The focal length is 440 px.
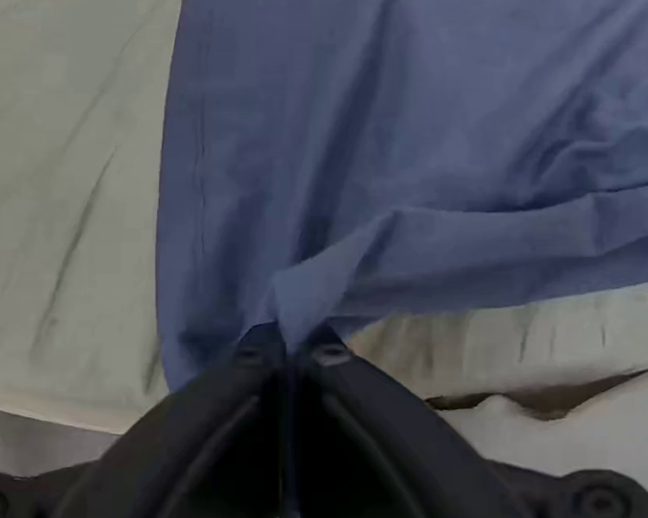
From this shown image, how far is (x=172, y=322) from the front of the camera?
0.520ft

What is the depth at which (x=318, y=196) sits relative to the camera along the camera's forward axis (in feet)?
0.59

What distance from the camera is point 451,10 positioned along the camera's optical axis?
22.4 centimetres

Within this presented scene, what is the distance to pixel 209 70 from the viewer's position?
7.96 inches

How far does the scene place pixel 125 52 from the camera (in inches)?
8.08

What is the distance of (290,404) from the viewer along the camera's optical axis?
10.2cm

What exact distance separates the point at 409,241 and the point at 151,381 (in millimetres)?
103

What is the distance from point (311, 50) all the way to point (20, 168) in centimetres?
15.9

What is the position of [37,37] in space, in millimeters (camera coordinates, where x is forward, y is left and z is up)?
(208, 177, 127)

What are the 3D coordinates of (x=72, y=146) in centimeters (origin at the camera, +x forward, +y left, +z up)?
(18.2, 11.8, 4.8)

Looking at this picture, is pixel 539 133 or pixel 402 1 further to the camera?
pixel 402 1

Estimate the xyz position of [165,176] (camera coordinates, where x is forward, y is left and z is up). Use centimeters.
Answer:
(18.0, 6.8, 3.4)

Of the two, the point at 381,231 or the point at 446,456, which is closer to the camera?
the point at 446,456

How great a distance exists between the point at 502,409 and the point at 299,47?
0.631 feet

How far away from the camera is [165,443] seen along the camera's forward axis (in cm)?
6.9

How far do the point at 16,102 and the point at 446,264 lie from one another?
0.23m

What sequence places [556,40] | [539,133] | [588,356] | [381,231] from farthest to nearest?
[556,40]
[539,133]
[588,356]
[381,231]

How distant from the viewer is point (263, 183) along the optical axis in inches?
7.13

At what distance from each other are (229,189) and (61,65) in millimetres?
132

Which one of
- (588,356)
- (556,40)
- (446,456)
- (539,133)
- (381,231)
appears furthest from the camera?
(556,40)

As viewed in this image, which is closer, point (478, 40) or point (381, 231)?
point (381, 231)

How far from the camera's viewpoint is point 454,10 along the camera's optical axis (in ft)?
0.74

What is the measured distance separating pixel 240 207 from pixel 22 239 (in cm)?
9.8
